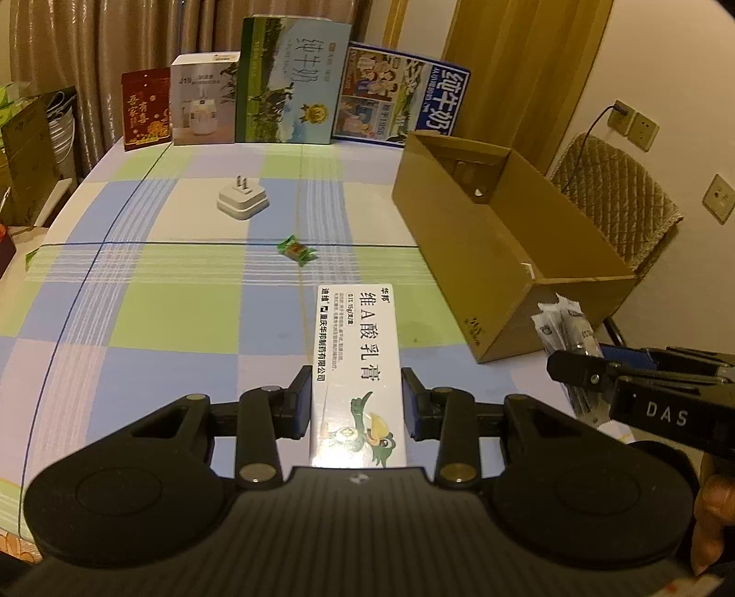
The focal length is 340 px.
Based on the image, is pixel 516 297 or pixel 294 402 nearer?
pixel 294 402

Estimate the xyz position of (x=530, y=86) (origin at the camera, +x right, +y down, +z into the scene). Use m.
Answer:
(0.480, -0.574, 0.748)

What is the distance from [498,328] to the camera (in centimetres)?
32.3

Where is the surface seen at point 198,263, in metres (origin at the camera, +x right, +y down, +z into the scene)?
(-0.198, -0.035, 0.392)

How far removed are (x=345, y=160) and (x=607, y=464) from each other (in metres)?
0.670

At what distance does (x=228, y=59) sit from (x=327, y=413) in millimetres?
647

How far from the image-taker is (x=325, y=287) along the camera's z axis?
0.552ft

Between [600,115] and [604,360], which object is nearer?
[604,360]

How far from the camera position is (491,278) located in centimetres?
32.9

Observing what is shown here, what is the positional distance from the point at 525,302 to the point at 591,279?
9.3 cm

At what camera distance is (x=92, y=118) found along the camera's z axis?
1.075m

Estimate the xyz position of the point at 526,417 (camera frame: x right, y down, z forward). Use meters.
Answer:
(0.045, 0.033, 0.079)

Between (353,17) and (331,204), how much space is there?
3.973ft

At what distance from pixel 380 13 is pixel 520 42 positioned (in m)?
0.633

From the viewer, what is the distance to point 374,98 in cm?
64.9

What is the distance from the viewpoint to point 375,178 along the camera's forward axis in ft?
2.021

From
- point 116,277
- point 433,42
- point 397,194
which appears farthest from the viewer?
point 433,42

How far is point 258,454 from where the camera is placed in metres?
0.067

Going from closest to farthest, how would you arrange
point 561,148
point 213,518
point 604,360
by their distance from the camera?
point 213,518 → point 604,360 → point 561,148

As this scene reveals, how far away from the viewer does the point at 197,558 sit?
36 millimetres

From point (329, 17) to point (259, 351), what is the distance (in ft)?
4.889

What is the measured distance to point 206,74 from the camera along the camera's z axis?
0.500 metres

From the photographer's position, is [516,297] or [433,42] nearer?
[516,297]
